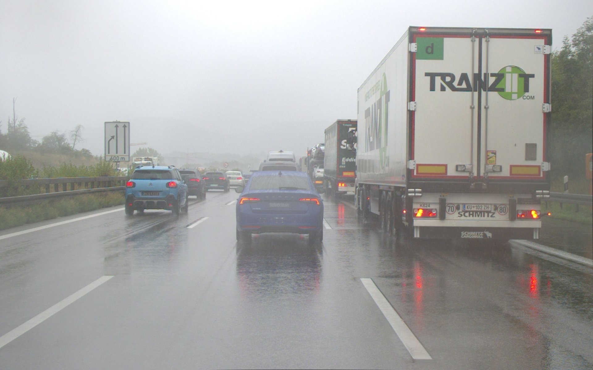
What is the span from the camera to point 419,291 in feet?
61.7

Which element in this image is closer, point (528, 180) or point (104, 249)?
point (528, 180)

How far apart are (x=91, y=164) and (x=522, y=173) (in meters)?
32.4

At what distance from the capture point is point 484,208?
1895cm

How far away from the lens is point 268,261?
2027 cm

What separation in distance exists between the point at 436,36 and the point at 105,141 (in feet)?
119

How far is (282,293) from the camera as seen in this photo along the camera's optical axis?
66.5 feet

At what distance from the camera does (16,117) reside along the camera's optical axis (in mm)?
51989

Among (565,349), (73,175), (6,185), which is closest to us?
(565,349)

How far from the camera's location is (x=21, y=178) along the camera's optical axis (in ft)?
95.2

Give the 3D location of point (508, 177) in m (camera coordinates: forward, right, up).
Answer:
(18.91, 3.82, 0.08)

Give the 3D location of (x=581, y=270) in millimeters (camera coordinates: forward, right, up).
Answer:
(18701, 5066, -1571)

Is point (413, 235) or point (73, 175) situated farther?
point (73, 175)

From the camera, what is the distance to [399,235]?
1898 centimetres

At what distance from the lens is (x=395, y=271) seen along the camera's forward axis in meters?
18.9

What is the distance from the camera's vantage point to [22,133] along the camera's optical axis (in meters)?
52.2

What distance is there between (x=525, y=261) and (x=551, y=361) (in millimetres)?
32817

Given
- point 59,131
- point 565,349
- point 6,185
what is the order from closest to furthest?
point 565,349
point 6,185
point 59,131

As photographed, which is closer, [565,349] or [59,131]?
[565,349]

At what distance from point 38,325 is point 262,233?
10.6 m

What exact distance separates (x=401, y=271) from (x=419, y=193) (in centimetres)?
141

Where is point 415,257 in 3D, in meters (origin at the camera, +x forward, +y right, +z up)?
(18.87, 2.16, -1.35)

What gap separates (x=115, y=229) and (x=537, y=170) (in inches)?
1454
